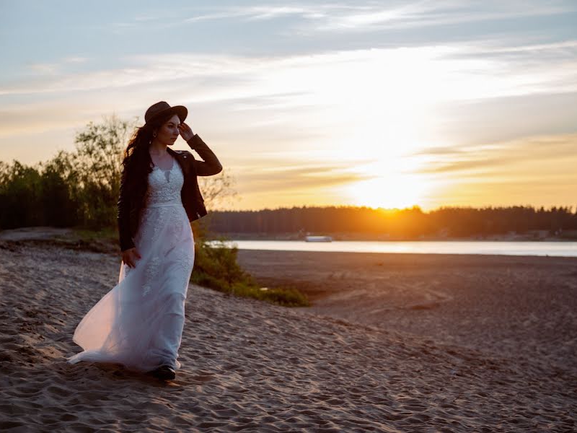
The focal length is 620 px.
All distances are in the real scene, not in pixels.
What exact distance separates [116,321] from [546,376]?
8737 mm

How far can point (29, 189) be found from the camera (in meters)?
24.6

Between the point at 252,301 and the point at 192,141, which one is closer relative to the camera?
the point at 192,141

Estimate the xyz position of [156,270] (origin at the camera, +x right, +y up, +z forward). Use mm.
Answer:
(-1219, -502, 5715)

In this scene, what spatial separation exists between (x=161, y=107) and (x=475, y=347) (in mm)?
11069

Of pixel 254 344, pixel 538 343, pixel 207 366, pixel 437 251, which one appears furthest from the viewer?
pixel 437 251

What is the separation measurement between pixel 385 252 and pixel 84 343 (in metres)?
58.8

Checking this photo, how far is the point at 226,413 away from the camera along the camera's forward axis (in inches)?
217

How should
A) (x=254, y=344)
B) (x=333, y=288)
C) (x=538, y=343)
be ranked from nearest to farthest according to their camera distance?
(x=254, y=344) < (x=538, y=343) < (x=333, y=288)

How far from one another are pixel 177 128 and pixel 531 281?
2622cm

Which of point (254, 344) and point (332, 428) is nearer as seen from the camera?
point (332, 428)

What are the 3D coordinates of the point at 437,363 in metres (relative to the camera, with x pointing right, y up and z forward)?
(2.60, -2.56, 10.84)

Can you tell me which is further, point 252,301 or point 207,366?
point 252,301

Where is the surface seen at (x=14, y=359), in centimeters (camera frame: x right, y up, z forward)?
(-260, -136, 589)

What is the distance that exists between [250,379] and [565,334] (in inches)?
478

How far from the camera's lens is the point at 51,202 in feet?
78.7

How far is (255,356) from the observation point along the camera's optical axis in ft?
28.0

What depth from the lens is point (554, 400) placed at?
932 cm

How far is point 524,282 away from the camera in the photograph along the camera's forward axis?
28.2 meters

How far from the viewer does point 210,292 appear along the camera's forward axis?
15.3 m

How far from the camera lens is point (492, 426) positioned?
21.8ft

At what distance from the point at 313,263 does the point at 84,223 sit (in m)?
22.8

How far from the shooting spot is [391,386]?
8098mm
